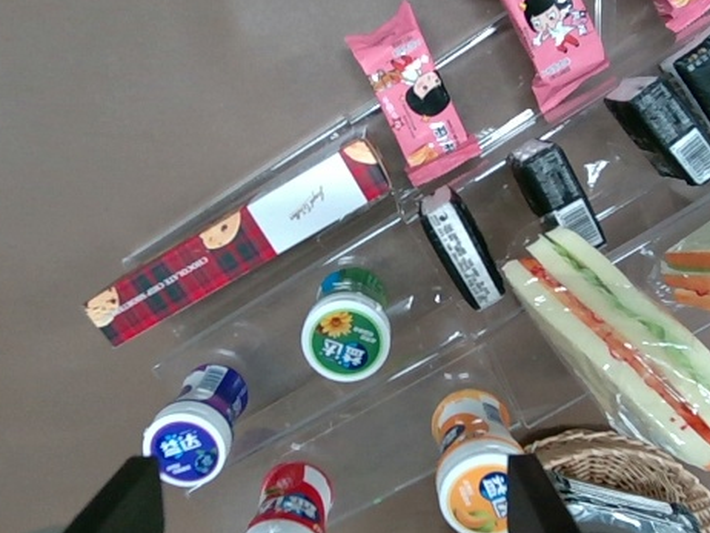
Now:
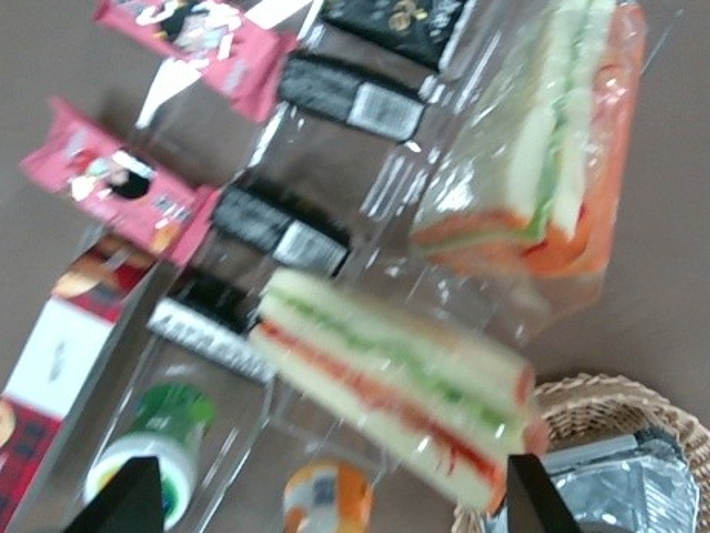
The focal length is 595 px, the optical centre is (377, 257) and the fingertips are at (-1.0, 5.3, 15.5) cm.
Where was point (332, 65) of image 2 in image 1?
[682, 103]
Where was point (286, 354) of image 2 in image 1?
[545, 291]
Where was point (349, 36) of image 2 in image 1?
[687, 88]
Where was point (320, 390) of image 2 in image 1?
[565, 330]
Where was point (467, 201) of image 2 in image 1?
out of view
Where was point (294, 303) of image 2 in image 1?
[569, 256]
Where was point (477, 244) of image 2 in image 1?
out of view
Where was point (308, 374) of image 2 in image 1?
[561, 313]
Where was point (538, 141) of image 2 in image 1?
out of view
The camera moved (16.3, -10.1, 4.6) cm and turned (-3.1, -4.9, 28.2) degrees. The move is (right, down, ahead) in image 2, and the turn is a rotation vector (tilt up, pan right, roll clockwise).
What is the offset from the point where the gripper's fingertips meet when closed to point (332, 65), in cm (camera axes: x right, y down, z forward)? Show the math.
Match in image 1: (682, 103)
Lens distortion: small
With the camera's turn undone = (682, 103) rotated by (3.1, 4.9, -28.2) degrees = (628, -86)
Shift in x = 628 - 332 = 296 px
Pixels from centre = 628 - 377 = 251 px
Depth = (focal length × move right - pixels from centre × move ahead) / shift = (595 × 16.3 - 251 × 4.6) / 296 = (9698.5 - 1154.6) / 296 = 8543.9 / 296 = 28.9 cm
Right of the camera = (x - centre x) × depth / focal length = (332 - 377) × 28.9 / 595 = -2.2 cm
Down from the camera = (y - centre y) × depth / focal length = (65 - 257) × 28.9 / 595 = -9.3 cm
Offset = (right, down, depth) - fingertips = (-2.2, -9.3, 28.9) - (-1.0, 5.3, 15.5) = (-1.2, -14.6, 13.4) cm
Between the fingers? no
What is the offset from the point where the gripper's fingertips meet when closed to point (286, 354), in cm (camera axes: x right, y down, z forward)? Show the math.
Match in image 1: (545, 291)
Lens distortion: small
With the camera's turn undone = (545, 291) rotated by (3.1, 4.9, -28.2) degrees = (588, 162)
Shift in x = 588 - 286 = 302 px
Pixels from centre = 588 - 377 = 211 px
Depth = (focal length × move right - pixels from centre × move ahead) / shift = (595 × 16.3 - 211 × 4.6) / 302 = (9698.5 - 970.6) / 302 = 8727.9 / 302 = 28.9 cm
Right of the camera = (x - centre x) × depth / focal length = (286 - 377) × 28.9 / 595 = -4.4 cm
Down from the camera = (y - centre y) × depth / focal length = (354 - 257) × 28.9 / 595 = 4.7 cm
Offset = (right, down, depth) - fingertips = (-4.4, 4.7, 28.9) - (-1.0, 5.3, 15.5) = (-3.4, -0.6, 13.4) cm
Between the fingers? no
